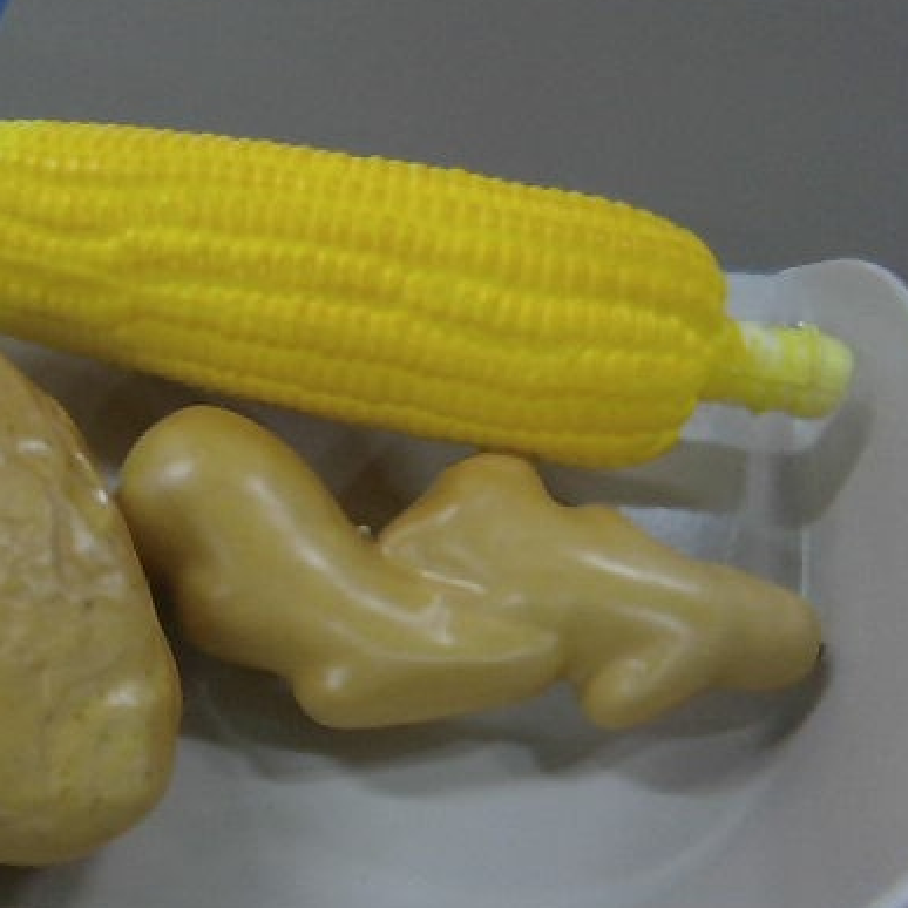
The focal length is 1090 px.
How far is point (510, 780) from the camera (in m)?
0.207
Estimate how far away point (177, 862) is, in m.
0.193
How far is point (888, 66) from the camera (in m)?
0.348
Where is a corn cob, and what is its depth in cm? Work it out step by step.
Position in the image: (423, 299)
Opposite edges: (287, 405), (336, 154)
Apparent size = sqrt((336 - 287)^2 + (405 - 154)^2) = 256 px
Real size ≈ 4.7 cm
Depth = focal length * real size / apparent size = 1090 * 4.7 / 256 = 20.0 cm
